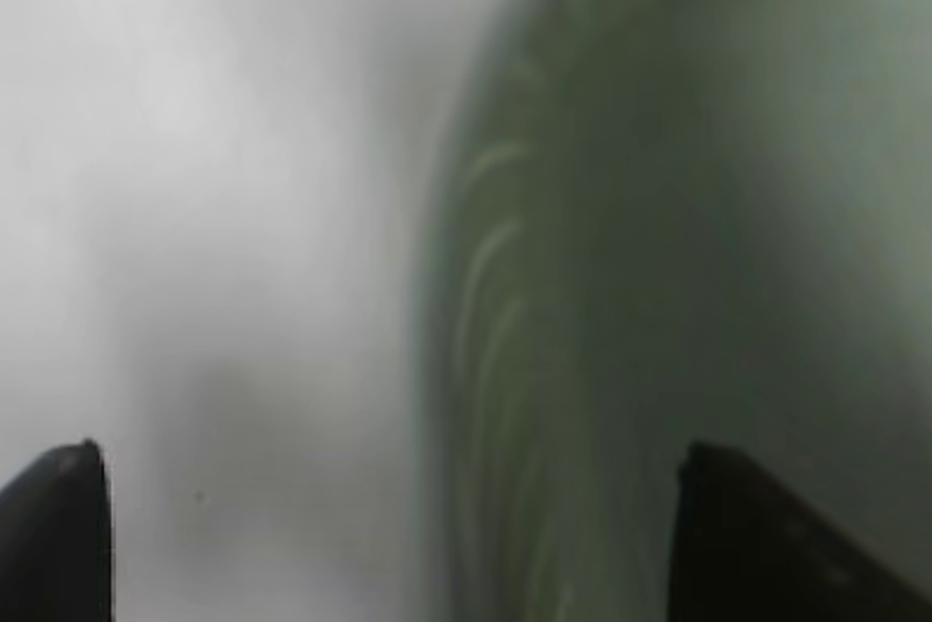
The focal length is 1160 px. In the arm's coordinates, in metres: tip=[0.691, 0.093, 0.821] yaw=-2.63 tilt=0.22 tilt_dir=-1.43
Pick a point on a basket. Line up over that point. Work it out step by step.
Basket: pixel (791, 171)
Where the gripper would land: (347, 379)
Gap right in the image ~ 0.062 m
Gap up in the image ~ 0.035 m
Image right, in the arm's axes = (cos(yaw), sin(yaw)) = (cos(-2.63), sin(-2.63)) = (-0.872, -0.490)
Image up, in the arm's axes = (-sin(yaw), cos(yaw)) = (0.490, -0.872)
Move = gap right * image right + gap up * image up = 0.062 * (-0.872, -0.490) + 0.035 * (0.490, -0.872) = (-0.037, -0.061) m
Goal = tip + move = (0.691, 0.093) + (-0.037, -0.061) = (0.654, 0.032) m
Length of the move = sqrt((-0.037)**2 + (-0.061)**2) = 0.071 m
Lined up before moving (within 0.02 m)? 0.071 >= 0.02, so no
